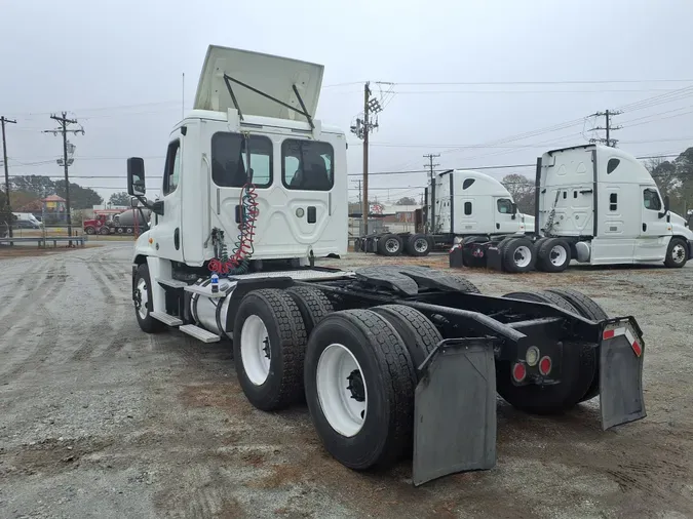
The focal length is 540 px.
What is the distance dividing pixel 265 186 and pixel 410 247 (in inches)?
790

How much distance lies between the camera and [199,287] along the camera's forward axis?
610 cm

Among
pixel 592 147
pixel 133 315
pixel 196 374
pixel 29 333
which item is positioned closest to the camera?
pixel 196 374

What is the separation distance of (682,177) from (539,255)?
4766 cm

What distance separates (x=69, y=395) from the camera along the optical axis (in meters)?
5.14

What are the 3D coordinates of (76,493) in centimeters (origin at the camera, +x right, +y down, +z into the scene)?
(-163, 141, 328)

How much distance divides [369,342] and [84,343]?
18.2 feet

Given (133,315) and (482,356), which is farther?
(133,315)

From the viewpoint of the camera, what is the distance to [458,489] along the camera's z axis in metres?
3.32

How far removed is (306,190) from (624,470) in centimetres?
460

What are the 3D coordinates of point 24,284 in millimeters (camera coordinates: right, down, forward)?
(-8554, 667, 14461)

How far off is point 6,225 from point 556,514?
41.1 meters

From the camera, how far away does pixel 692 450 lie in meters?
3.86

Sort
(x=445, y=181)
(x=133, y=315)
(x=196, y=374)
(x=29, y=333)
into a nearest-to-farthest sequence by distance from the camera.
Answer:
1. (x=196, y=374)
2. (x=29, y=333)
3. (x=133, y=315)
4. (x=445, y=181)

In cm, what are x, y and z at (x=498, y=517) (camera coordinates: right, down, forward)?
(84, 142, 300)

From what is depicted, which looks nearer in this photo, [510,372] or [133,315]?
[510,372]

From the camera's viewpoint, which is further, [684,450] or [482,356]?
[684,450]

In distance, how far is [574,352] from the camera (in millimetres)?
3801

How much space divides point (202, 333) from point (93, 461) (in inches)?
89.9

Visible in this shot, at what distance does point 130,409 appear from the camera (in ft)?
15.6

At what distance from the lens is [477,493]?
3.27 m

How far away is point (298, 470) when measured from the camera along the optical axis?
359 centimetres

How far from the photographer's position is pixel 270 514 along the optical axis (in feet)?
10.00
